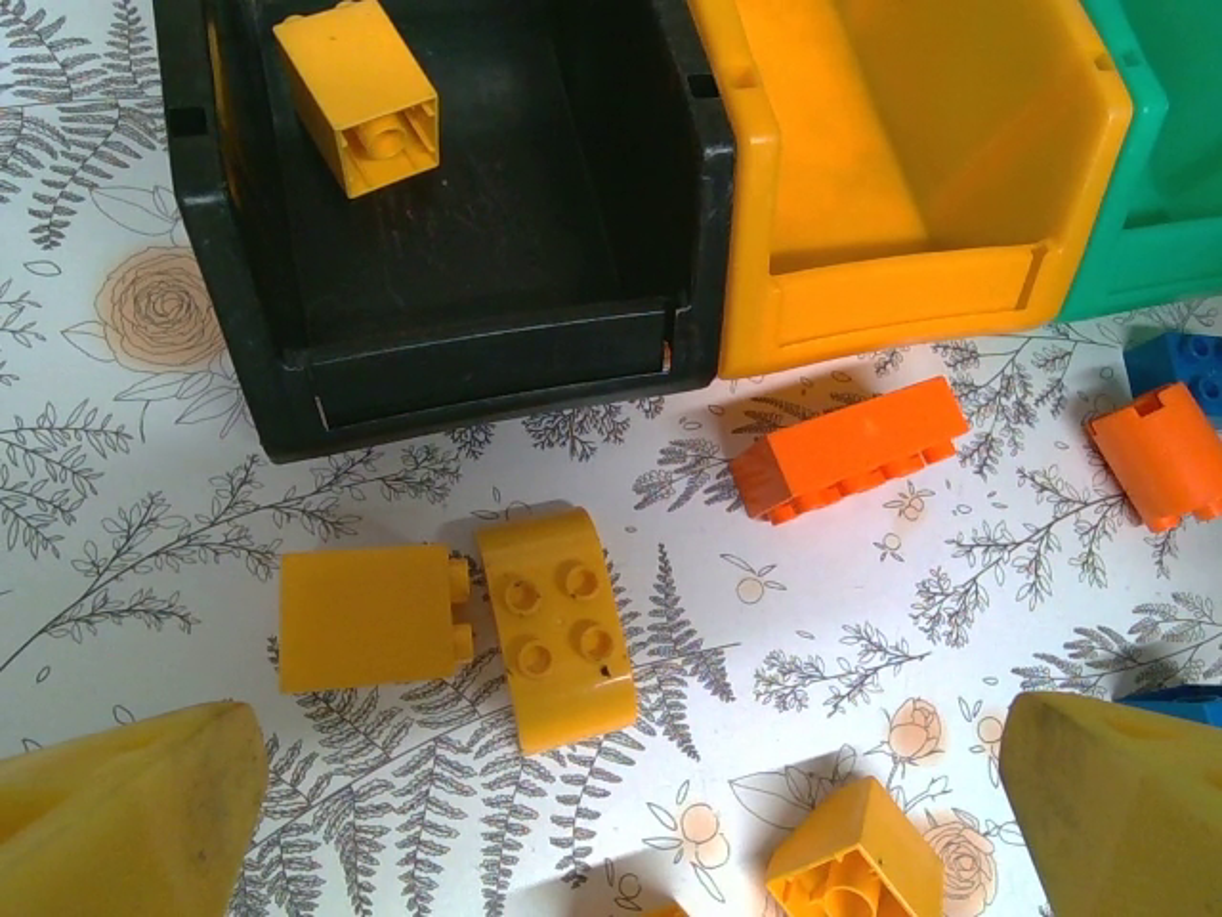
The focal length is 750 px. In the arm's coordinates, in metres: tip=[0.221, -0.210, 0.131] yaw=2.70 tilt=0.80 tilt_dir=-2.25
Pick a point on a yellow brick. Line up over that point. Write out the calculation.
Yellow brick: pixel (358, 96)
Going straight down, the gripper lands at: (536, 720)
Gap right in the image ~ -0.057 m
Gap up in the image ~ 0.165 m
Image right, in the arm's axes = (cos(yaw), sin(yaw)) = (cos(2.70), sin(2.70)) = (-0.904, 0.427)
Image up, in the arm's axes = (-sin(yaw), cos(yaw)) = (-0.427, -0.904)
Move = gap right * image right + gap up * image up = -0.057 * (-0.904, 0.427) + 0.165 * (-0.427, -0.904) = (-0.019, -0.173) m
New position = tip + move = (0.221, -0.210) + (-0.019, -0.173) = (0.202, -0.383) m
Length of the move = sqrt((-0.019)**2 + (-0.173)**2) = 0.174 m
Already lined up (within 0.02 m)? 0.174 >= 0.02, so no
